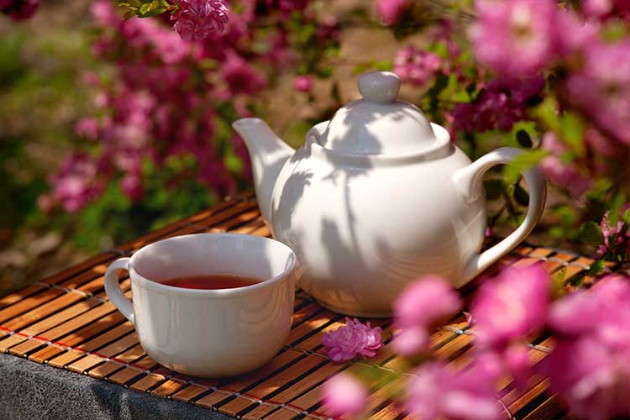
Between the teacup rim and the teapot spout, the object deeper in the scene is the teapot spout.
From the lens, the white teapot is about 1.02 m away.
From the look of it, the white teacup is 0.95 m from the camera.
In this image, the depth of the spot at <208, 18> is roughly 0.98 m.
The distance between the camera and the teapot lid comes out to 1.04 m.
